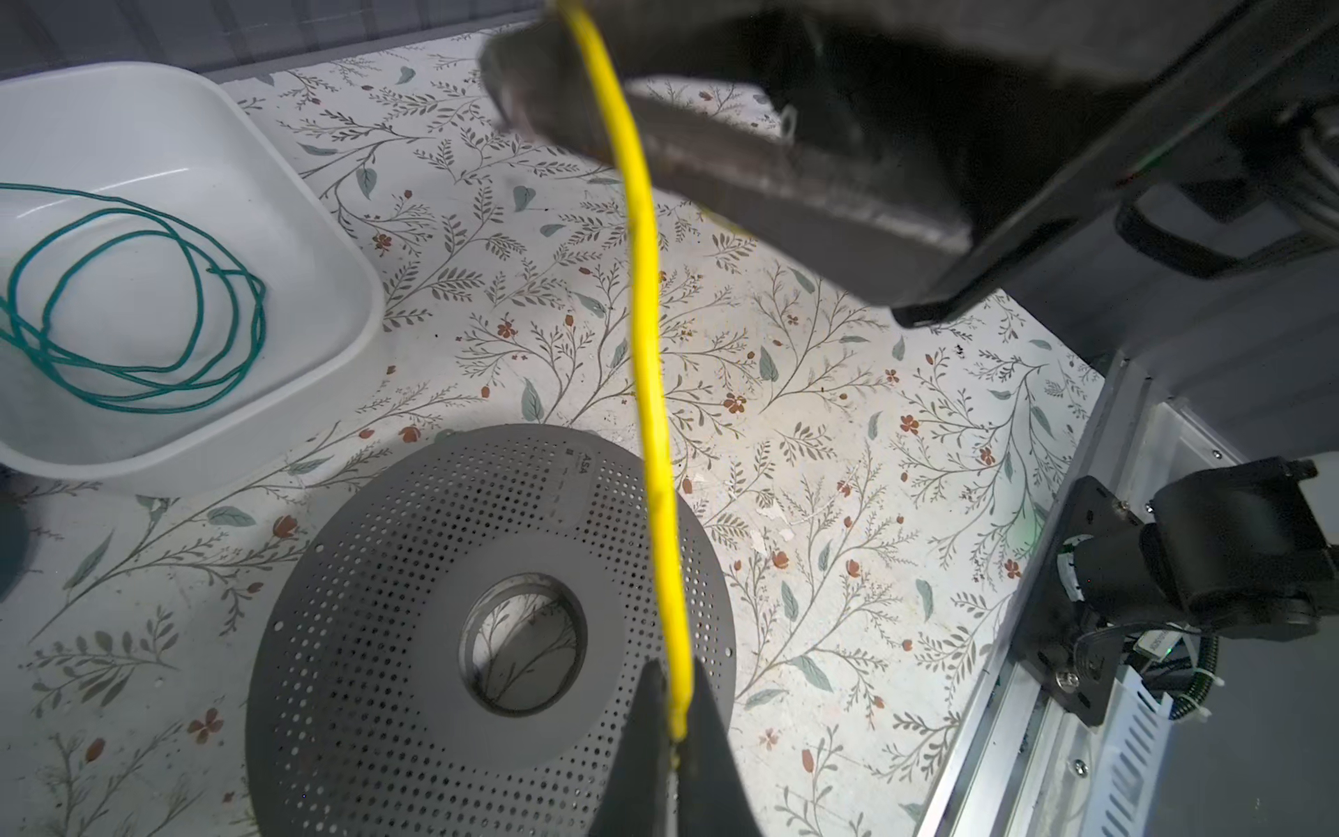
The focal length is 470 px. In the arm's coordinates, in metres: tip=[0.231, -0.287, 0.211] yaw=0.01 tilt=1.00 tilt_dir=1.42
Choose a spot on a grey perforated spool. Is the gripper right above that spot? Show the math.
Grey perforated spool: pixel (379, 751)
Going straight down, the gripper lands at: (594, 700)
Offset right in the image: about -0.082 m
Offset up in the image: about -0.016 m
Image right, in the arm's axes = (cos(yaw), sin(yaw)) = (cos(0.01), sin(0.01)) = (1.000, 0.010)
Image up, in the arm's axes = (-sin(yaw), cos(yaw)) = (-0.010, 1.000)
Move = offset right * image right + offset up * image up = -0.082 * (1.000, 0.010) + (-0.016) * (-0.010, 1.000) = (-0.082, -0.017) m
New position = tip + move = (0.231, -0.287) + (-0.082, -0.017) = (0.149, -0.304) m
Length of the move = sqrt((-0.082)^2 + (-0.017)^2) = 0.084 m
Lined up (within 0.02 m)? 0.084 >= 0.02, so no
